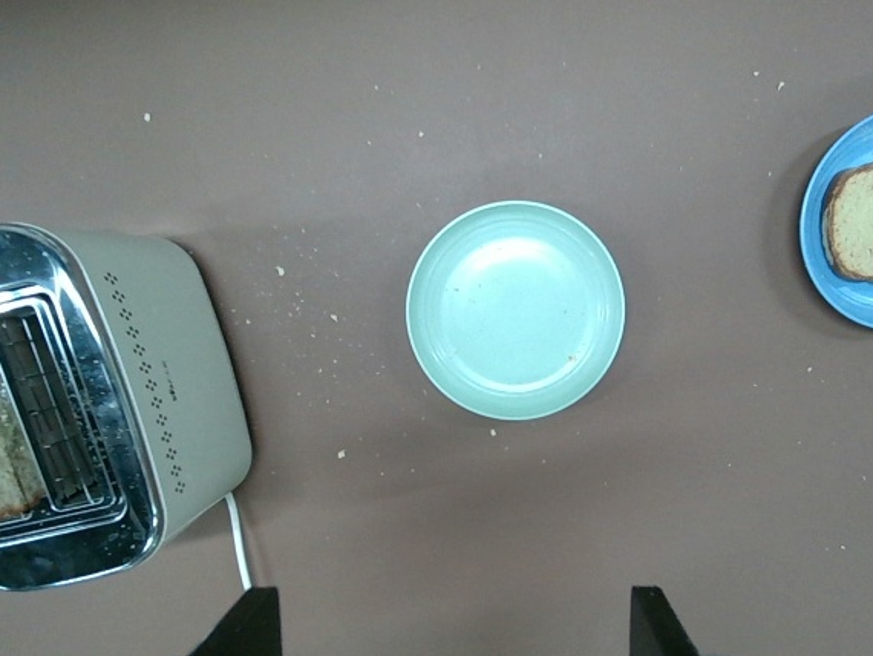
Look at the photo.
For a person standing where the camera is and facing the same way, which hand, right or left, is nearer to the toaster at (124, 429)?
Left.
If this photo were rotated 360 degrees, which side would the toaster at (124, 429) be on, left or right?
Left.
